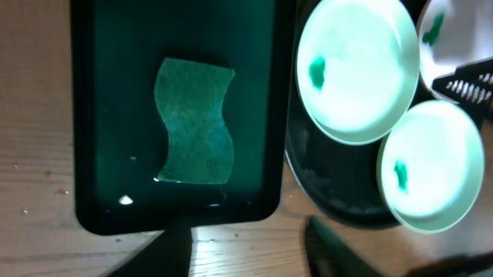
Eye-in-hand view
**Tell me which is closer to the gripper: the green sponge near 192,83 or the white plate near 430,187.**
green sponge

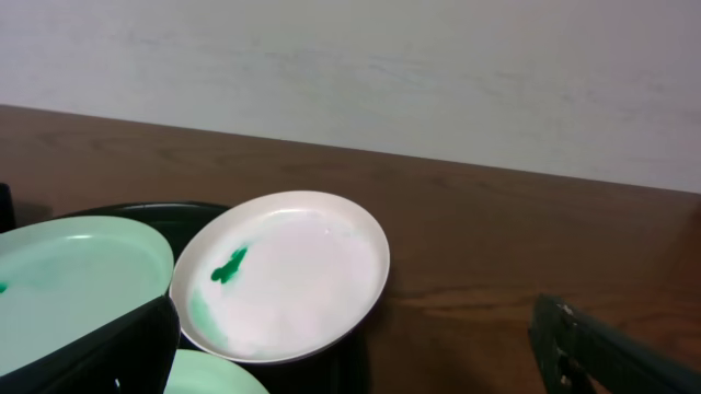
**Tell me which is closer to the gripper: the white plate near 264,313 or the bright plate near 85,266.**
white plate

